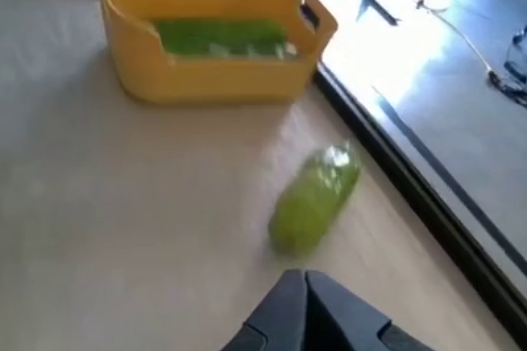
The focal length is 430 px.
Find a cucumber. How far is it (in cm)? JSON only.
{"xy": [316, 193], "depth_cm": 29.8}
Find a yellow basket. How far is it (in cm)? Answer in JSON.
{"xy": [164, 78], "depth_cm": 35.3}
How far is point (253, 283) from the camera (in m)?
0.289
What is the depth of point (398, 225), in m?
0.365
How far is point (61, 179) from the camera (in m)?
0.301
